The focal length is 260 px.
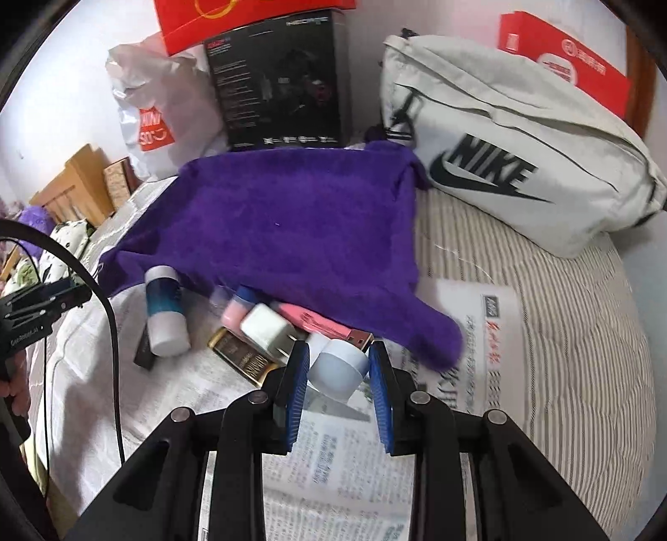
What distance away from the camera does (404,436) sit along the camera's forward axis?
0.06 m

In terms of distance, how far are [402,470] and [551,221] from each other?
0.27m

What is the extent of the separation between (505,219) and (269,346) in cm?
27.4

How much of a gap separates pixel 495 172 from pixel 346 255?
0.18 meters

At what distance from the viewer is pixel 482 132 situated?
0.655ft

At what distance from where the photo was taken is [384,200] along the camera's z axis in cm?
27.4

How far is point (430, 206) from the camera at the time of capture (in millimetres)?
278

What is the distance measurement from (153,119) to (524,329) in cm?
55.6

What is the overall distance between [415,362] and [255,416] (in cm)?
13.6

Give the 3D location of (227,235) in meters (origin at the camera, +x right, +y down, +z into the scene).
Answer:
(-0.118, -0.040, 0.268)

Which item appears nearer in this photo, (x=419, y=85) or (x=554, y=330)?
(x=554, y=330)

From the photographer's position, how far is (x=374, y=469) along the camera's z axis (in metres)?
0.12

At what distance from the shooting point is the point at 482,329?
173mm

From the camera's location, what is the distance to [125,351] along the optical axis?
0.624 feet

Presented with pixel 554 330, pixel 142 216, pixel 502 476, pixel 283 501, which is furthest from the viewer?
pixel 142 216

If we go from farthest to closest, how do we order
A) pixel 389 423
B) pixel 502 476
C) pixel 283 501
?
pixel 283 501 > pixel 389 423 > pixel 502 476

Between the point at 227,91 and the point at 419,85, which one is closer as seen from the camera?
the point at 419,85

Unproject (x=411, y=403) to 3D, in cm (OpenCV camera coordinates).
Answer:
(2.4, 4.1, 6.9)

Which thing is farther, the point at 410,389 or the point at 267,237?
the point at 267,237

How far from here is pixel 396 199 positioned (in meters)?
0.26

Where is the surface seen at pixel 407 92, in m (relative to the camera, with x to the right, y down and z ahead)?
(0.080, -0.201, 0.230)

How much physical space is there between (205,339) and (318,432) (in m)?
0.12

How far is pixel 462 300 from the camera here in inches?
7.53
